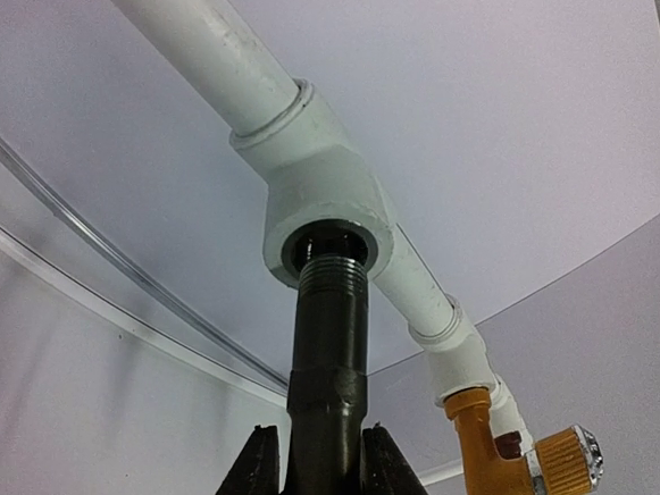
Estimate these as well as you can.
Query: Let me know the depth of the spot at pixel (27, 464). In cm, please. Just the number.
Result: 25.6
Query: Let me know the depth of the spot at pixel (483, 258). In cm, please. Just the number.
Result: 64.4
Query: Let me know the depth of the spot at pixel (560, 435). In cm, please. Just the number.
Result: 16.7
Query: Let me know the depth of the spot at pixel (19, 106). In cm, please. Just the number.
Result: 38.8
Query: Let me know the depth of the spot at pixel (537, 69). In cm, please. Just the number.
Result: 44.2
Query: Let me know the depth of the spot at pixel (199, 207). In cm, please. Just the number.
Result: 52.8
